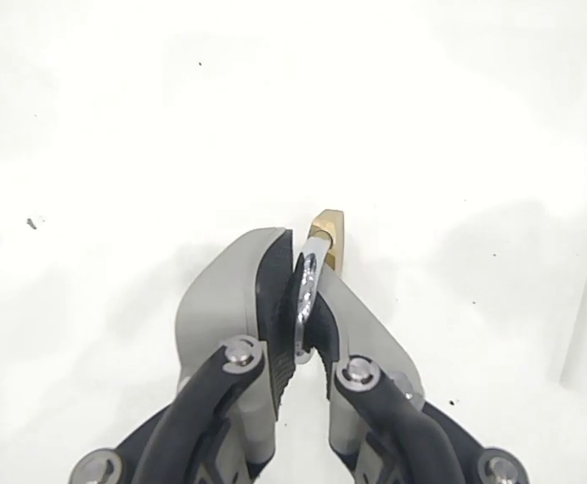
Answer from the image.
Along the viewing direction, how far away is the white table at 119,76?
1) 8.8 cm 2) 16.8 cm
2)
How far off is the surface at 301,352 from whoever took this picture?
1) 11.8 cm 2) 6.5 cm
1)
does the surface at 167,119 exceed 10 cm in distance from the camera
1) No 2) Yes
2)
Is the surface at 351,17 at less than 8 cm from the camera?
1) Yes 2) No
2)
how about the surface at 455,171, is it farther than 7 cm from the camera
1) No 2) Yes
2)
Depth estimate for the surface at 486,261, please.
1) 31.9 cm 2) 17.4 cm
2)
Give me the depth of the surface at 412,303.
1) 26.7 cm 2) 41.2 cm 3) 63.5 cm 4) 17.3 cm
4)
